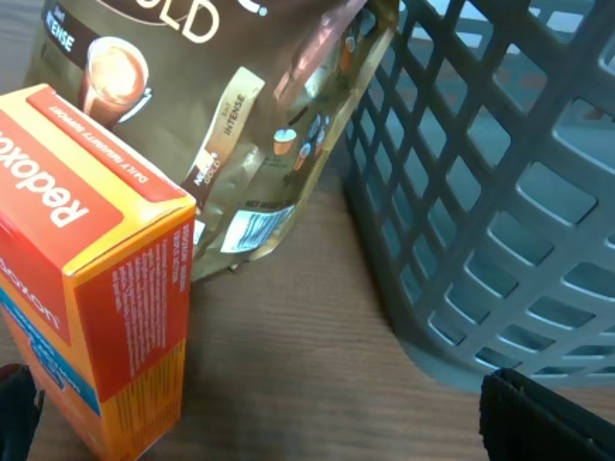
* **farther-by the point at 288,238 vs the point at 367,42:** 4.1 inches
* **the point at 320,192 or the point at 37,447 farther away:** the point at 320,192
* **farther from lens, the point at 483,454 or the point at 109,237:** the point at 483,454
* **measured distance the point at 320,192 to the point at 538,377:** 7.2 inches
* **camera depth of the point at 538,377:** 10.2 inches
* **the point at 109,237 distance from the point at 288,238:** 8.4 inches
